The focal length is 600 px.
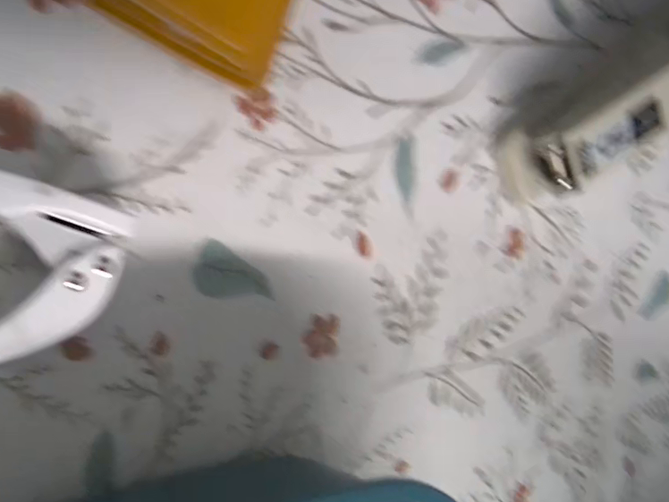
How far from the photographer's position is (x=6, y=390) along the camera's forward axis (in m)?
0.159

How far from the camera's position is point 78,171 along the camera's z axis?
0.172 meters

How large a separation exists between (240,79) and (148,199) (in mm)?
45

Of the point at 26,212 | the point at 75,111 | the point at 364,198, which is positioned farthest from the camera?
the point at 364,198

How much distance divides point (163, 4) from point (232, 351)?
10.3 cm

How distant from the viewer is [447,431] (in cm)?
26.6

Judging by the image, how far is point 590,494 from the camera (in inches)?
12.86

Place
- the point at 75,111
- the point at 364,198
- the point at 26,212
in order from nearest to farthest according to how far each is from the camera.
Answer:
the point at 26,212
the point at 75,111
the point at 364,198

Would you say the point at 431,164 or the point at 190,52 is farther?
the point at 431,164

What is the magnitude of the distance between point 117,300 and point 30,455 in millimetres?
52

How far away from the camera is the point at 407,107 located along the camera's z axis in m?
0.247

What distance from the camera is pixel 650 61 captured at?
285 millimetres

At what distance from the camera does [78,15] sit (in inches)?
6.76

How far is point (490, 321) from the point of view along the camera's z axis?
278 mm

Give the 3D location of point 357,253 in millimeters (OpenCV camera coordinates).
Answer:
(6, 2, 234)

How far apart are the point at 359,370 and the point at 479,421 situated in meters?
0.073

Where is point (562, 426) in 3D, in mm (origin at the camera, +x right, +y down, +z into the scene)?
(107, 82, 311)

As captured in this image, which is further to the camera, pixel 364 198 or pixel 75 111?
pixel 364 198

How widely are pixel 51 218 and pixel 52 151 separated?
0.090 ft

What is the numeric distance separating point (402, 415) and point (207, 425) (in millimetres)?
88

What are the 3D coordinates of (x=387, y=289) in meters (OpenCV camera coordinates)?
(0.018, 0.015, 0.244)

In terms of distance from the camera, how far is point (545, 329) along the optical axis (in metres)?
0.301
